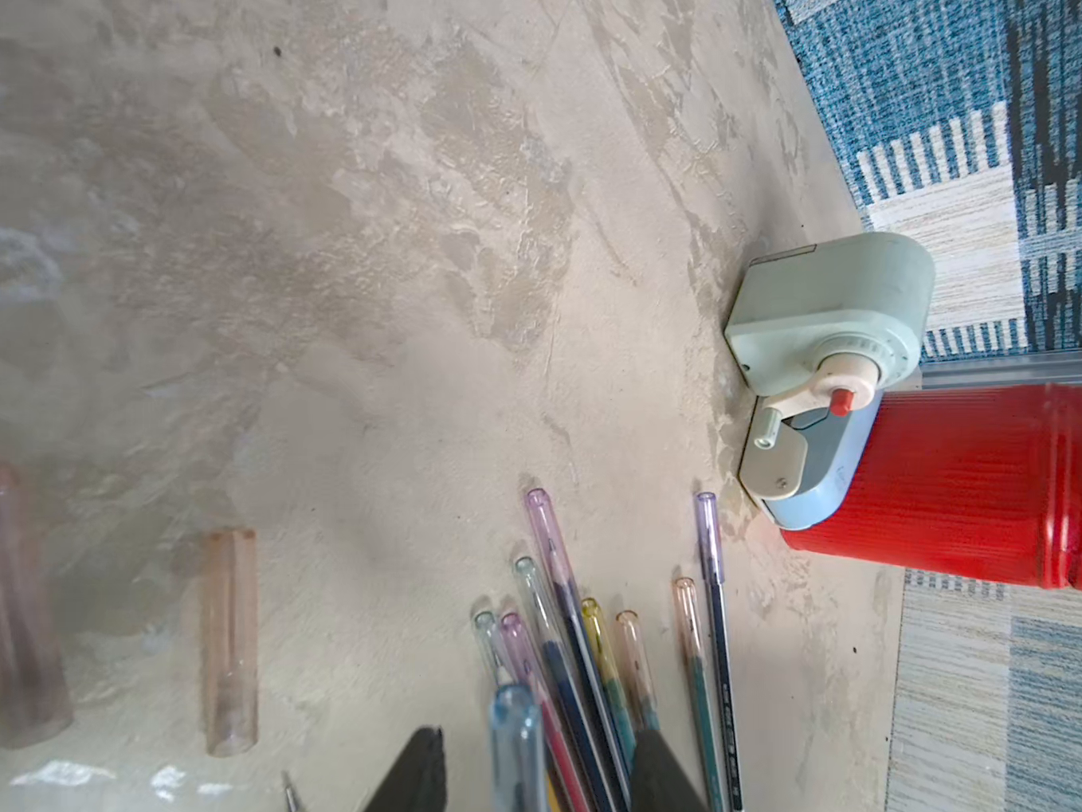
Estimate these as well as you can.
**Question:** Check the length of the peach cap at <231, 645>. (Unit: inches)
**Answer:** 1.9 inches

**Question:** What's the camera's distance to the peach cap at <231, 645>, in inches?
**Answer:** 4.9 inches

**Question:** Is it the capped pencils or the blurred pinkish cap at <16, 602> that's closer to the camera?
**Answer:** the blurred pinkish cap

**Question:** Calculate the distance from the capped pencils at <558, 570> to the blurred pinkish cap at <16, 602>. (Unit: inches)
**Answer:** 5.5 inches

